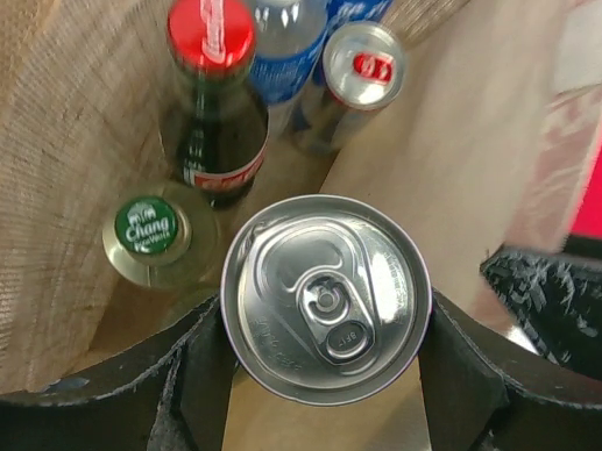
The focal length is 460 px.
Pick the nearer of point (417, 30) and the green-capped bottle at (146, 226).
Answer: The green-capped bottle at (146, 226)
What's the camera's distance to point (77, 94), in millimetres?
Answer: 195 millimetres
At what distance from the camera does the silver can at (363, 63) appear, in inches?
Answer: 10.6 inches
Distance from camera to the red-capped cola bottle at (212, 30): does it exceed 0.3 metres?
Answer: No
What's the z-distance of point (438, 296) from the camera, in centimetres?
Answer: 12.6 centimetres
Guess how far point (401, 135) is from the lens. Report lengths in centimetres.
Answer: 30.1 centimetres
